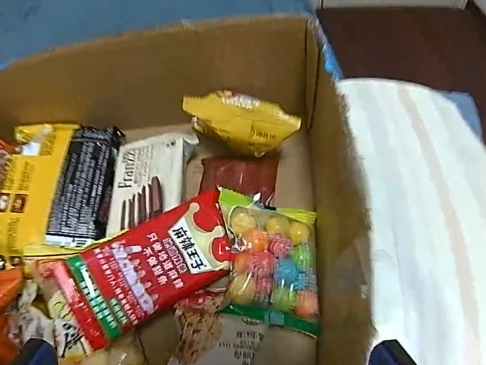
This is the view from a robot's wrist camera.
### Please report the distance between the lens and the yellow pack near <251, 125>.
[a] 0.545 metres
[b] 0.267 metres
b

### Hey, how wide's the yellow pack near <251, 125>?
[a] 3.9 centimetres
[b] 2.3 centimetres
a

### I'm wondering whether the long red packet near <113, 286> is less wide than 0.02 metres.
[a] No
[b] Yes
a

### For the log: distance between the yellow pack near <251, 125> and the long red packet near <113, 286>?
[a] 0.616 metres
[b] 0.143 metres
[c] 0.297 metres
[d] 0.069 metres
b

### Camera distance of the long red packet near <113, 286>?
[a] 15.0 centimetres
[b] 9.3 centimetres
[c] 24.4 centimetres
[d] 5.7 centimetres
c

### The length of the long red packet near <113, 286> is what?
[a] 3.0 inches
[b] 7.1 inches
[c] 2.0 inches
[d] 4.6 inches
d

